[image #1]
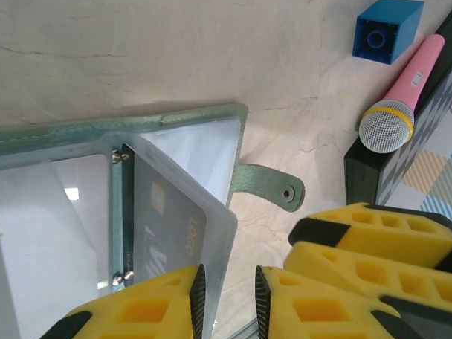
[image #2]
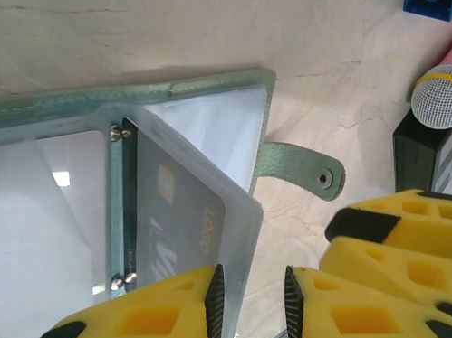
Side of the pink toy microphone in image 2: right.
